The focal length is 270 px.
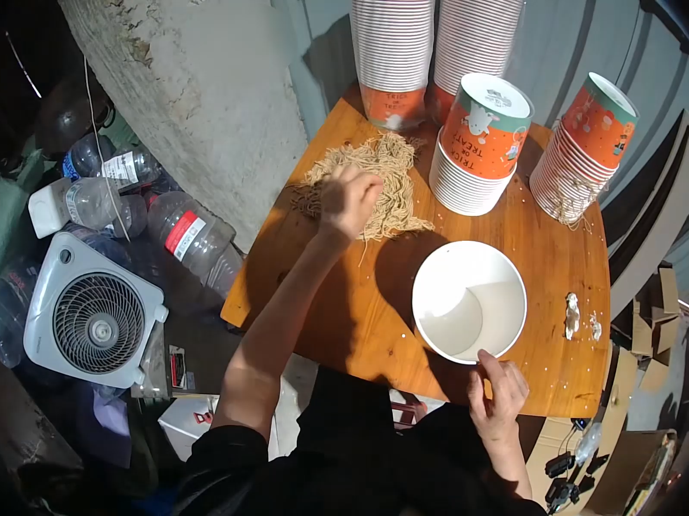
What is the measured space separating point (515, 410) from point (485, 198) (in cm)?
39.5

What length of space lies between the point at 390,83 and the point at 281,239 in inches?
16.07

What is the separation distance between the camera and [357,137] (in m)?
0.615

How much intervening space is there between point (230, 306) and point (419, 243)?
1.258 feet

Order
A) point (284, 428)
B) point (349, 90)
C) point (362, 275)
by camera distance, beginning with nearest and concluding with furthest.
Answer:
point (362, 275) < point (349, 90) < point (284, 428)

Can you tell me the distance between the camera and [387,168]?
18.56 inches

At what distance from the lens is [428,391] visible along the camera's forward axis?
381mm

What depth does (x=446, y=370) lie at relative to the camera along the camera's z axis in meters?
0.377

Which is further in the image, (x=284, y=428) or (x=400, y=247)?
(x=284, y=428)

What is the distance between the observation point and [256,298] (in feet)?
1.563

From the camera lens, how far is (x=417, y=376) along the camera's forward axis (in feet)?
1.308

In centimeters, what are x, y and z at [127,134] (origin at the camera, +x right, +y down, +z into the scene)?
(-93.1, -52.1, 75.3)

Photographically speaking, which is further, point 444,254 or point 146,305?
point 146,305

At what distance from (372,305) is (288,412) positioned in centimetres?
83.7

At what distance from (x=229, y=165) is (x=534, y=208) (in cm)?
83.1

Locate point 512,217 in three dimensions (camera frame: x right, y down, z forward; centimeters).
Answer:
(37.2, -8.6, 49.6)

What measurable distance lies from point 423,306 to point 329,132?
1.614ft

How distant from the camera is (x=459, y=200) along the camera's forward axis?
483mm

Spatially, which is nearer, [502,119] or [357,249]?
[502,119]

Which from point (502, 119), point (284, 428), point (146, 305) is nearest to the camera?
point (502, 119)

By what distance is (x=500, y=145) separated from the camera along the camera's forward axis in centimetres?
33.1

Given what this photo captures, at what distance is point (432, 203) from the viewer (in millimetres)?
525

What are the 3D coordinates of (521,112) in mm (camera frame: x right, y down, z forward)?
(277, -224, 297)
